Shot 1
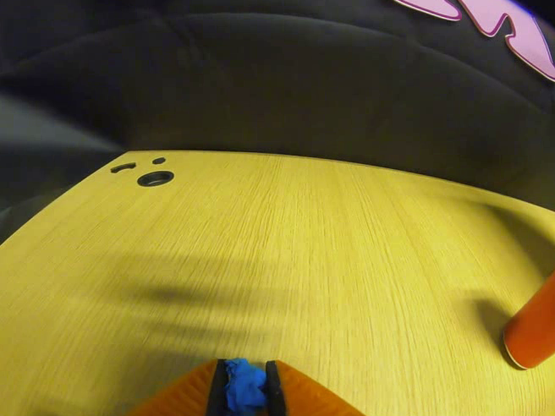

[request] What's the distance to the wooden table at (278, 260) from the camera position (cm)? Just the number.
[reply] 22.2
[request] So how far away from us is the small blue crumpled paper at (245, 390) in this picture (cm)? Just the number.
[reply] 10.2
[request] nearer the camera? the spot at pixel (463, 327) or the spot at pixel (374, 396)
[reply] spot at pixel (374, 396)
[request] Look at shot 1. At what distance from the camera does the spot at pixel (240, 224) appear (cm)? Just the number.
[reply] 26.7
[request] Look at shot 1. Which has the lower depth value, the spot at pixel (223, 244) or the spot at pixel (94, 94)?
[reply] spot at pixel (223, 244)
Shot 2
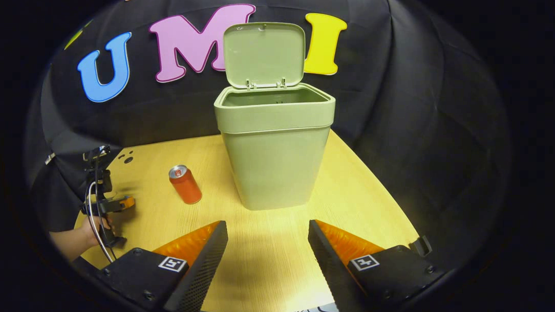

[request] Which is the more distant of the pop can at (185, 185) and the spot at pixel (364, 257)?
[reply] pop can at (185, 185)
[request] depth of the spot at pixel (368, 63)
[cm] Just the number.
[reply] 49.5
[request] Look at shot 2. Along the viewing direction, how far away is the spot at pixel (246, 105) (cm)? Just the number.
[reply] 38.3
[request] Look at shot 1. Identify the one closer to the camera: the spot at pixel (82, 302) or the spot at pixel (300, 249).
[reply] spot at pixel (82, 302)
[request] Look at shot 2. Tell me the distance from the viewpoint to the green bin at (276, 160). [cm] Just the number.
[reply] 28.5
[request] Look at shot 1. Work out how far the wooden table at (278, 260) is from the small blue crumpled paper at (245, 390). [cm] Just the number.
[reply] 13.1
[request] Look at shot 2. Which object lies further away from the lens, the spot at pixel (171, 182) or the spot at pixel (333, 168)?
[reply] spot at pixel (333, 168)
